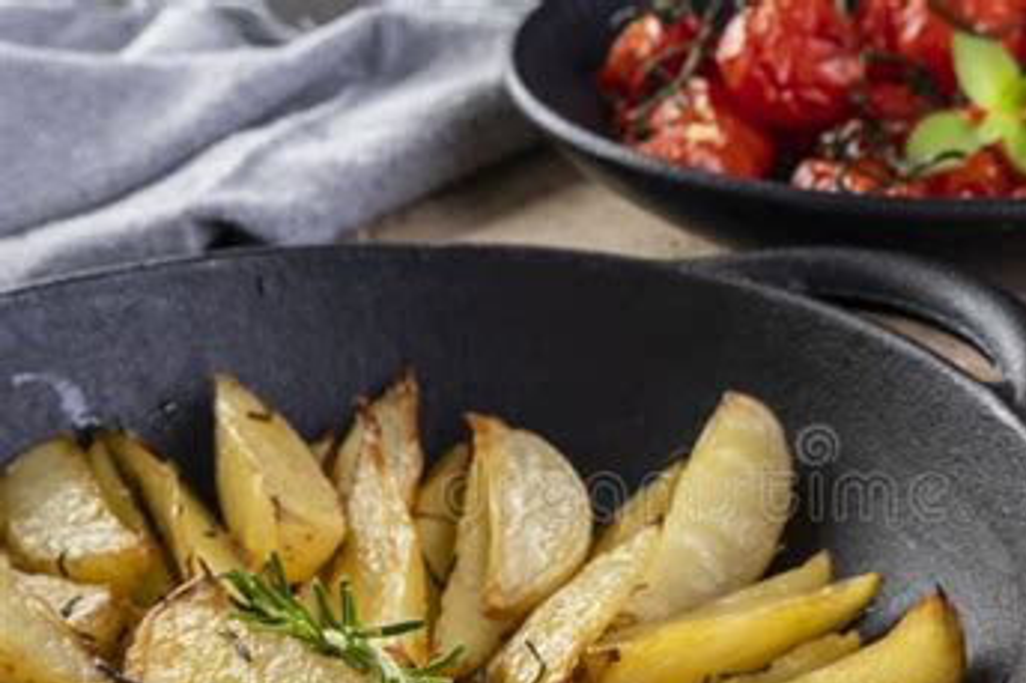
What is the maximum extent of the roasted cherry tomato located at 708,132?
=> 1.3 inches.
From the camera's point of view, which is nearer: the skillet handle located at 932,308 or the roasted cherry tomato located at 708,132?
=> The skillet handle.
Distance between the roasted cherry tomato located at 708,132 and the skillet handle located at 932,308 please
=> 5.8 inches.
